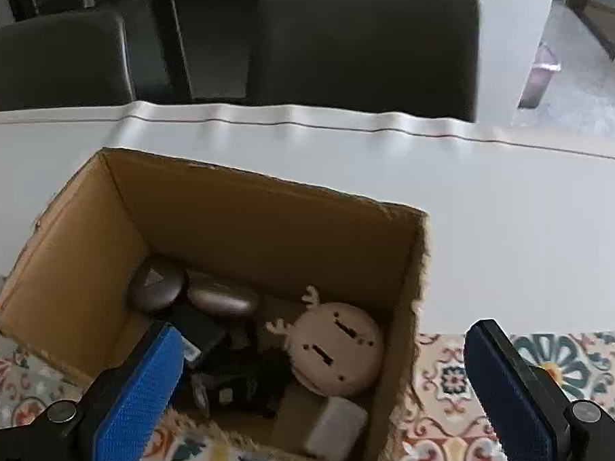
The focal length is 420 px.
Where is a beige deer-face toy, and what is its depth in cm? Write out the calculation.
Location: (339, 347)
Opposite edges: (293, 375), (367, 312)
Span in pixels = √((367 - 293)² + (375 - 312)²) = 97 px
Physical span ≈ 7.3 cm
Depth = focal length · physical span / span in pixels = 420 · 7.3 / 97 = 31.6 cm
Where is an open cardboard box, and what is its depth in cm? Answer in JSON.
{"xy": [248, 209], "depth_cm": 27.3}
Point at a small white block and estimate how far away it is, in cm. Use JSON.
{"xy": [336, 425], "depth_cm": 24.9}
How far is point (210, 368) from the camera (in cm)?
28.6
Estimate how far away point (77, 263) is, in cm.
26.9
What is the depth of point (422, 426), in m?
0.299
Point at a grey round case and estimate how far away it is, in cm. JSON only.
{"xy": [156, 284], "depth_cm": 33.5}
